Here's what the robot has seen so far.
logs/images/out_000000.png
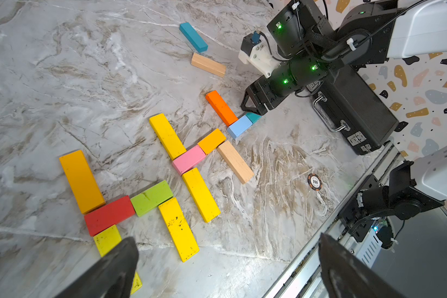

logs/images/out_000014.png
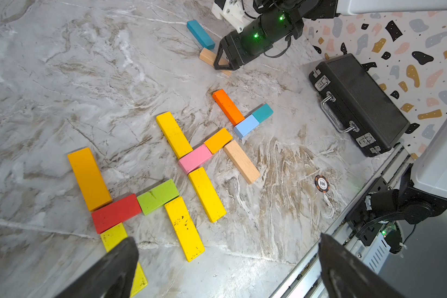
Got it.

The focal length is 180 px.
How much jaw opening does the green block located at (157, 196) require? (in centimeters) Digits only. 3.1
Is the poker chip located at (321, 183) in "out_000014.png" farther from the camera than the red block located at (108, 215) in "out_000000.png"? Yep
